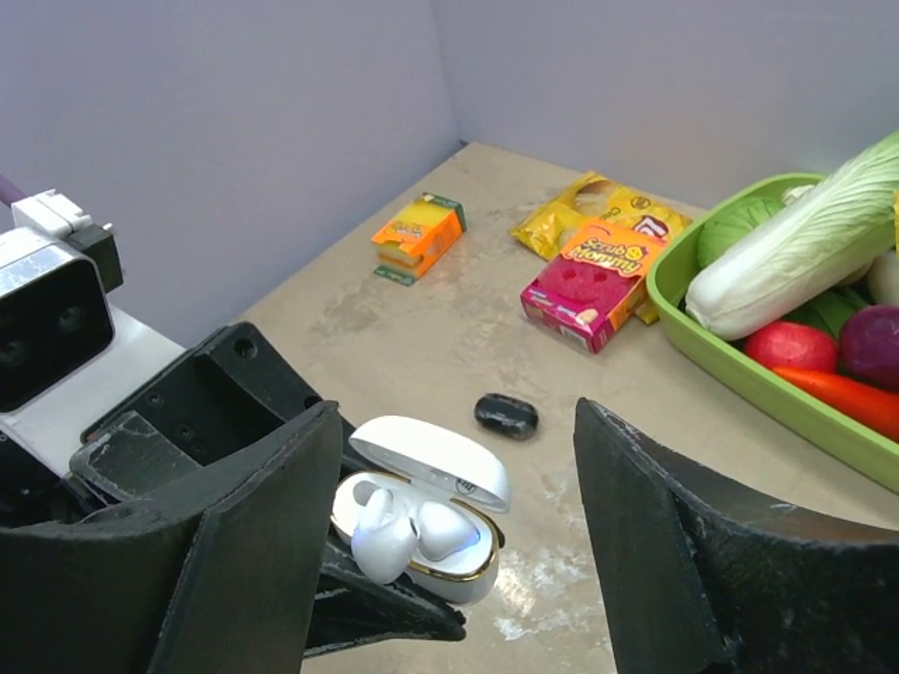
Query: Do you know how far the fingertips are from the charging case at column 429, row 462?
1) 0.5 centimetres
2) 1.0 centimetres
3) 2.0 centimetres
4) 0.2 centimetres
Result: 3
